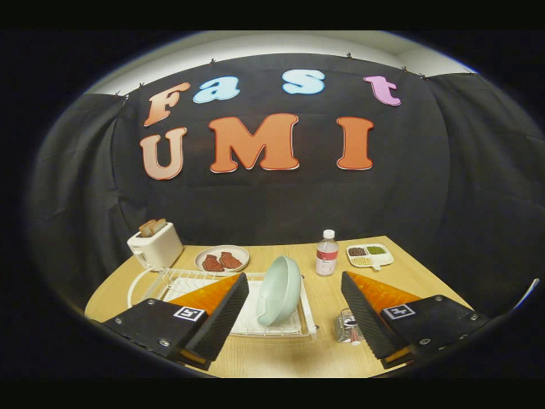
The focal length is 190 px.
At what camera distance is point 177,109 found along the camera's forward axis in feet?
2.120

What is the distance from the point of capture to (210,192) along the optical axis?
0.784m

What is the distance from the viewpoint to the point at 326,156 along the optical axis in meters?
0.703

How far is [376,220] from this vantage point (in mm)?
795

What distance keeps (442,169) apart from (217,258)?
1154mm

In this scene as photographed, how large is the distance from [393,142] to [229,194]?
0.774 m

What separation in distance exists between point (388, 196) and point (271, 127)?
2.065 ft

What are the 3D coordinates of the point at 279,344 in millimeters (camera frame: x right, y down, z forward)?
(4, 336, 283)

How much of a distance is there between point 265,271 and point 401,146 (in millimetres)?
824

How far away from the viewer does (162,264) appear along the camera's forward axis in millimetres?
533

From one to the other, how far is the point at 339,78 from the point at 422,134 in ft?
1.603

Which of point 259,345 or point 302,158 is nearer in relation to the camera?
point 259,345

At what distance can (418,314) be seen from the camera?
0.173 ft

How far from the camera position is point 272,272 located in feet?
1.472

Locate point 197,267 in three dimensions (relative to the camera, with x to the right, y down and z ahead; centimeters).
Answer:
(-25.3, 23.5, 55.3)

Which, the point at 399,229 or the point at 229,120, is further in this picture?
the point at 399,229

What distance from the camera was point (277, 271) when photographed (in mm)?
439

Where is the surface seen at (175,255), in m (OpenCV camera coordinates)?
(-0.384, 0.221, 0.635)

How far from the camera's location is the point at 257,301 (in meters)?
0.423

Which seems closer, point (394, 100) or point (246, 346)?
point (246, 346)

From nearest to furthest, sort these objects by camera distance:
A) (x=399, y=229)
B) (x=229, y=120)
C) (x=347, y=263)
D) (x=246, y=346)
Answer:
(x=246, y=346) → (x=347, y=263) → (x=229, y=120) → (x=399, y=229)

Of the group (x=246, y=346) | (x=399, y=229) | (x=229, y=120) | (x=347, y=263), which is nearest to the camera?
(x=246, y=346)

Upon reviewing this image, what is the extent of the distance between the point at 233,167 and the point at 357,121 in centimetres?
55.8
